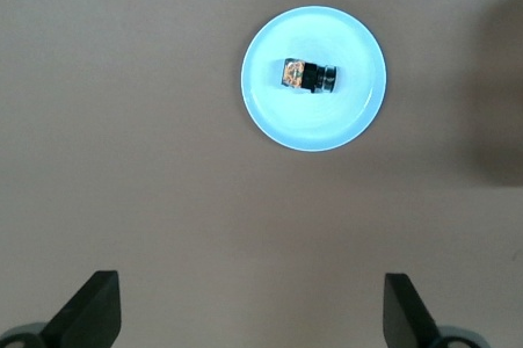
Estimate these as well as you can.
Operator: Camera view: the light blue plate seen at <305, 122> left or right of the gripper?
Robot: right
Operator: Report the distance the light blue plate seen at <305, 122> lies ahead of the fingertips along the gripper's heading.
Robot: about 43.9 centimeters
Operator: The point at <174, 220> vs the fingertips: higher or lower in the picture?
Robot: higher
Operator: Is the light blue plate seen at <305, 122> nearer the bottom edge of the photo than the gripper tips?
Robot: no
